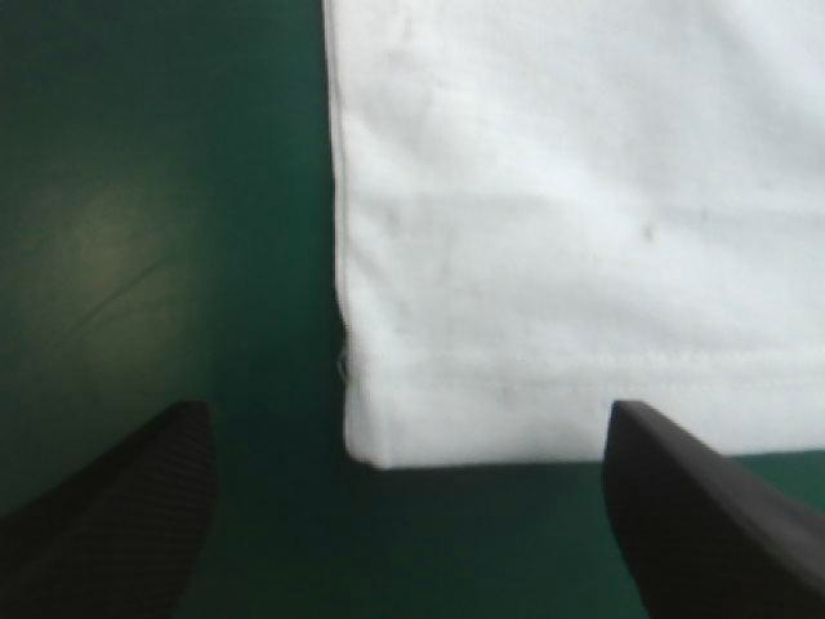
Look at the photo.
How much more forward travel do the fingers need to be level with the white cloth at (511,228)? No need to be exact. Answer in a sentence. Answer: Along the gripper's pointing direction, the white cloth lies ahead of the fingertips by 0.04 m.
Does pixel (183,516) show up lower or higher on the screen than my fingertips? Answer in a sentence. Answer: In the picture, pixel (183,516) appears lower than the fingertips.
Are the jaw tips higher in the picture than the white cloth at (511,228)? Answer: No.
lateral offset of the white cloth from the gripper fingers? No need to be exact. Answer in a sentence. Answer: The left-right offset of the white cloth with respect to the end effector is 0.02 m right.
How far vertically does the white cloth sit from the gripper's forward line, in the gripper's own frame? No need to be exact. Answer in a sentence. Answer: To bring the jaws onto the white cloth vertically in the wrist view, the gripper should travel 0.03 m up.
